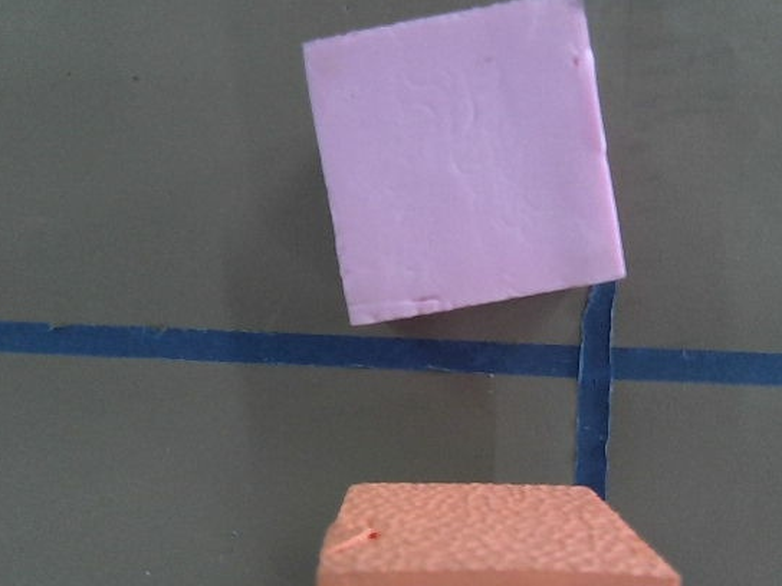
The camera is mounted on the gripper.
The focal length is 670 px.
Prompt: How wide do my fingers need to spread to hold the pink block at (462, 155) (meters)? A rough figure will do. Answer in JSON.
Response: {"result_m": 0.05}

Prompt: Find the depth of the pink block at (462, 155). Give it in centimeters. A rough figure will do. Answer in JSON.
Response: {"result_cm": 13}

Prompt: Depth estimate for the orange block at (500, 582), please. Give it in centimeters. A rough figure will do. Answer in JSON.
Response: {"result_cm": 9}

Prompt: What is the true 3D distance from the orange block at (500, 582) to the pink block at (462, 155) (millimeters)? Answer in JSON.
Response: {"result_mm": 76}

